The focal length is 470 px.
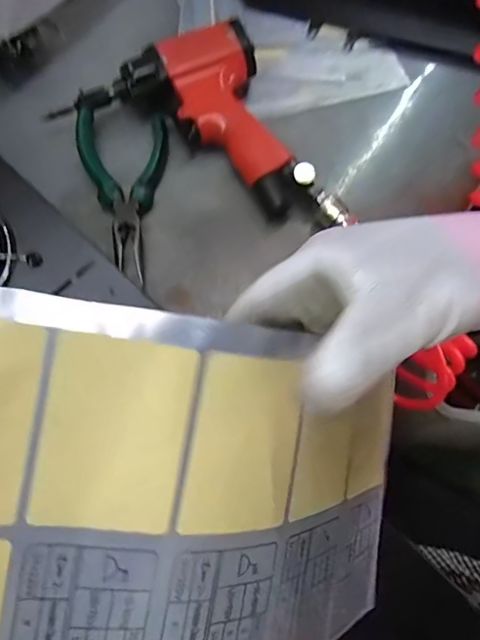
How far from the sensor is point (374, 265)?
0.180 metres

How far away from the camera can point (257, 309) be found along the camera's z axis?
0.189 metres

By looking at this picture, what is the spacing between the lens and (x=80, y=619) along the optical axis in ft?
0.565

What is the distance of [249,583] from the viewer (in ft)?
0.635

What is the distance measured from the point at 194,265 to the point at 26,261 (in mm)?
122

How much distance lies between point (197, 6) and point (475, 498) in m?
0.535

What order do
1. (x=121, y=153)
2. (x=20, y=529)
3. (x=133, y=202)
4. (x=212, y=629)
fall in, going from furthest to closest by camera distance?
(x=121, y=153) > (x=133, y=202) > (x=212, y=629) > (x=20, y=529)

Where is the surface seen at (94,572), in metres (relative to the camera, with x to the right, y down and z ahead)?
(-0.053, 0.092, 0.172)

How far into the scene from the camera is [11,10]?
366mm

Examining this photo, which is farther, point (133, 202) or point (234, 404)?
point (133, 202)

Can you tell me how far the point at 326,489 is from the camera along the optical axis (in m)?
0.227

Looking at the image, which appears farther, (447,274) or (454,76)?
(454,76)

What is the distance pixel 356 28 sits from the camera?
454mm

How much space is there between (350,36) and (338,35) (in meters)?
0.011

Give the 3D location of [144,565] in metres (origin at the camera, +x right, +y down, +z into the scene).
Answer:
(-0.036, 0.092, 0.176)

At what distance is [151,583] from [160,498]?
3.3 centimetres

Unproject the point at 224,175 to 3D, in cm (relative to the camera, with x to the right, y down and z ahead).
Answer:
(-1.3, -12.0, 39.4)

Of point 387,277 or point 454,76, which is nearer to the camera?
point 387,277

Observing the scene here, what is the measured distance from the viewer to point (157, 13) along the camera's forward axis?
1.504 ft

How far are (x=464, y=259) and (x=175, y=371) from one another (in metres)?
0.117

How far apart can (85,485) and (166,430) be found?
0.034 metres

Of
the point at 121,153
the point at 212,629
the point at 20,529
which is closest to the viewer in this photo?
the point at 20,529

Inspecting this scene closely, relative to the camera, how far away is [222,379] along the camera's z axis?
7.06 inches
